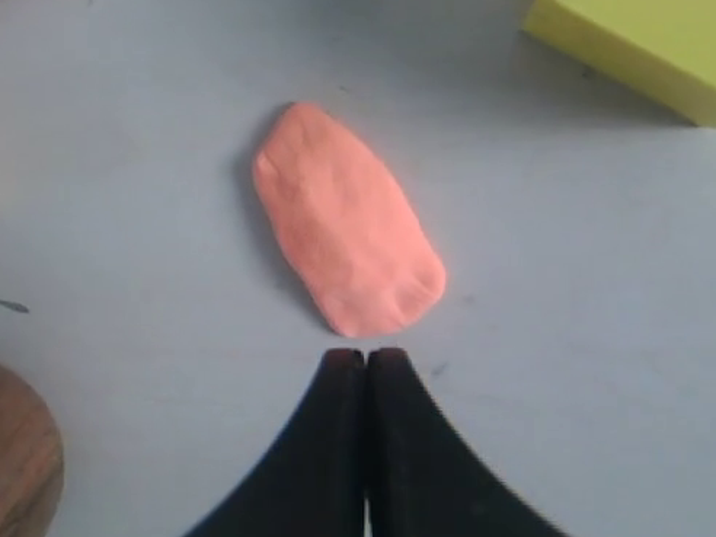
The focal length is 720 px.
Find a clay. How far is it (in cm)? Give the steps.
Position in the image: (342, 217)
Edge pixels: (278, 122), (410, 325)
Span in pixels = sqrt((410 - 278)^2 + (325 - 122)^2) = 242 px
Actual span: about 7.4 cm
Depth = focal length * actual span / span in pixels = 720 * 7.4 / 242 = 22.0 cm
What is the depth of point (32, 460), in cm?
21.2
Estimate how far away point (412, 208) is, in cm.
22.3
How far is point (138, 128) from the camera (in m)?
0.227
